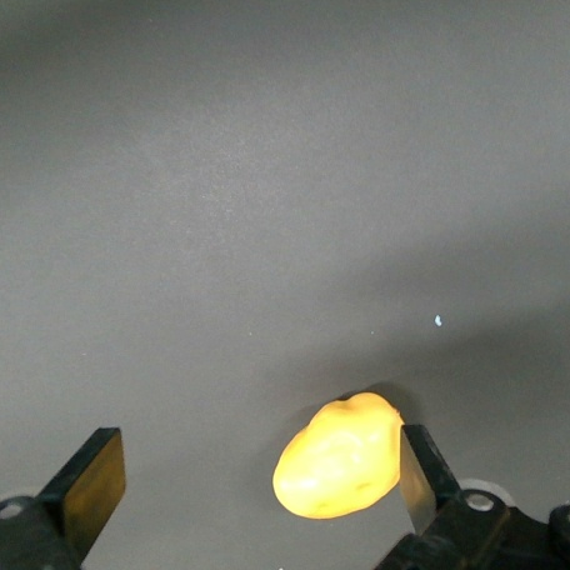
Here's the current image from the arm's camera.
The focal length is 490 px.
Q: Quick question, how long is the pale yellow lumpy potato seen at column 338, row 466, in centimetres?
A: 8.7 cm
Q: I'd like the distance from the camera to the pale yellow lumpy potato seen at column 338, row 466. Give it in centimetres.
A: 28.2 cm
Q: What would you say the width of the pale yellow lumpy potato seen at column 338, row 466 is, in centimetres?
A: 6.0 cm
